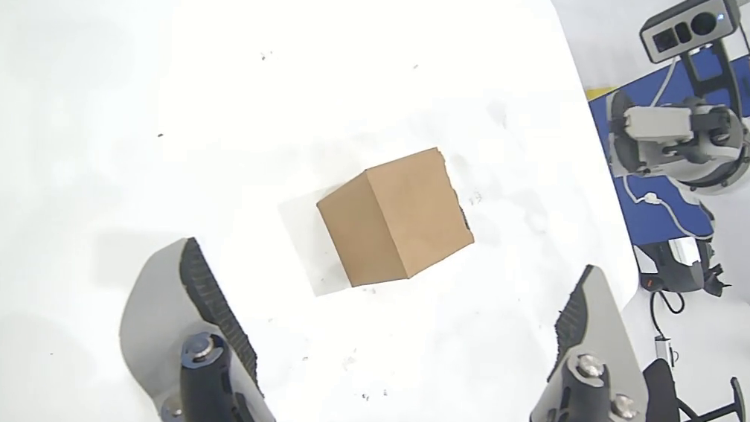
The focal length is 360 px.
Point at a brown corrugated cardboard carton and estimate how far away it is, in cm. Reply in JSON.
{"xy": [393, 221], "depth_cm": 24.9}
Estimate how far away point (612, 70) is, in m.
2.69
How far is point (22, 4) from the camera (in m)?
0.20
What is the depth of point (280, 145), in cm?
29.0
